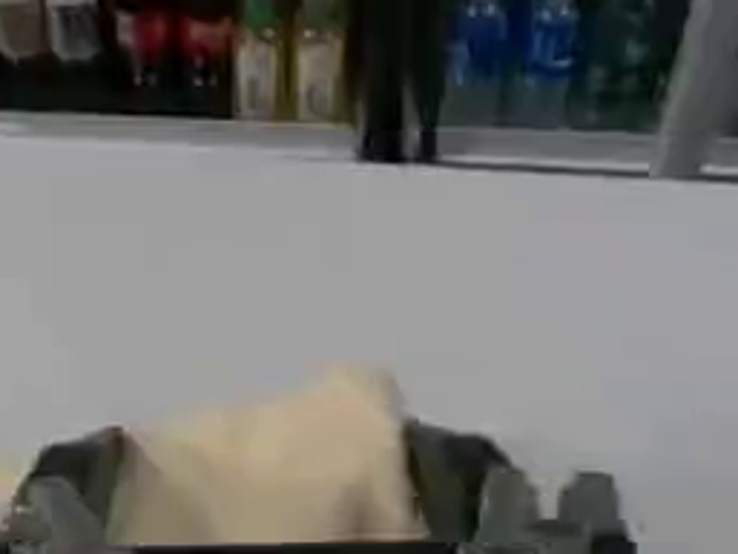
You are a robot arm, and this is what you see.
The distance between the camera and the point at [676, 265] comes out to 26.9 centimeters.
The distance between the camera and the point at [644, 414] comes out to 22.6 centimeters.
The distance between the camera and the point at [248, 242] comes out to 25.9 centimeters.
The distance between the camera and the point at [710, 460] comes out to 21.8 centimeters.
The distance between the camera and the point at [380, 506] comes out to 19.9 centimeters.
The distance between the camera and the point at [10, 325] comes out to 23.0 centimeters.
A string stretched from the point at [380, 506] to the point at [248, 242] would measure 9.0 centimeters.
